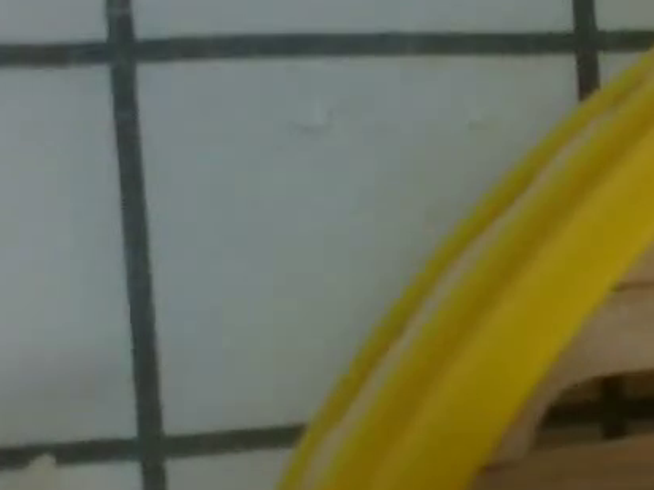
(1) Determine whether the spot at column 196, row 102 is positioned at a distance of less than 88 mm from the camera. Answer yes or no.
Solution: no
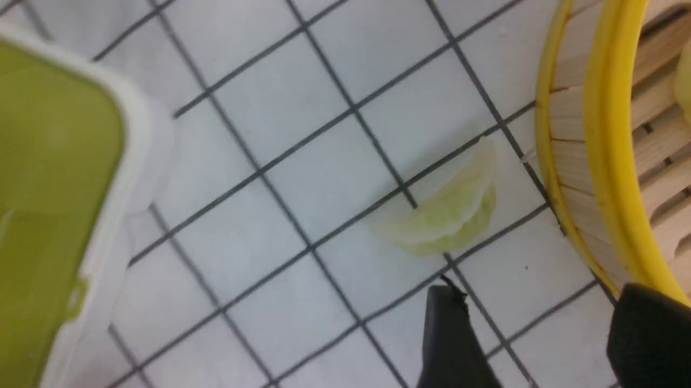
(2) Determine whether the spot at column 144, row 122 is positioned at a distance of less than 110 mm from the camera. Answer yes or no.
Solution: no
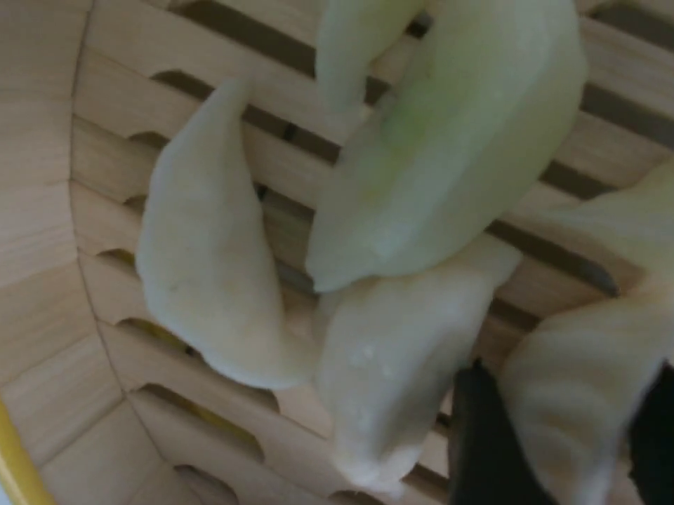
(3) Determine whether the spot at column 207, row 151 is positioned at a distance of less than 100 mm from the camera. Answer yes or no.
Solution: no
